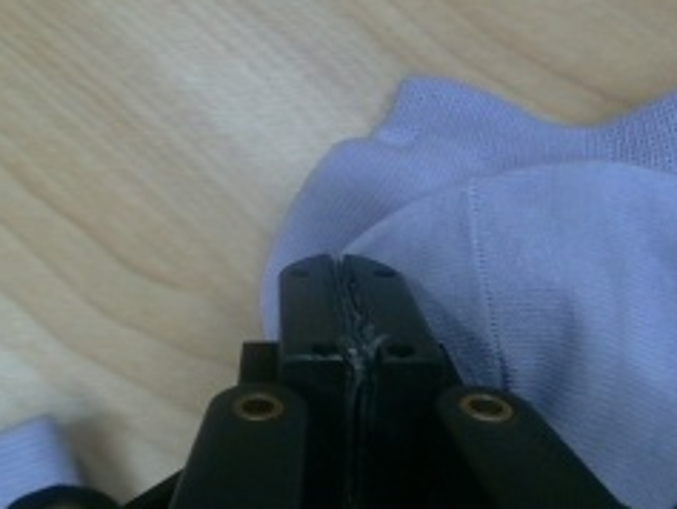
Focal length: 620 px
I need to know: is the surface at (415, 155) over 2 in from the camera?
Yes
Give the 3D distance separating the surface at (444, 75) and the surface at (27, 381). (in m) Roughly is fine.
Around 0.10 m
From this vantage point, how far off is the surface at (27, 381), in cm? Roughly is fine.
Around 11 cm
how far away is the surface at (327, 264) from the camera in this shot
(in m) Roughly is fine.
Around 0.10 m
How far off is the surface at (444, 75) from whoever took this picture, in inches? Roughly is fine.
Around 5 in
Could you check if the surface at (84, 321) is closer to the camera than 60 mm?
No
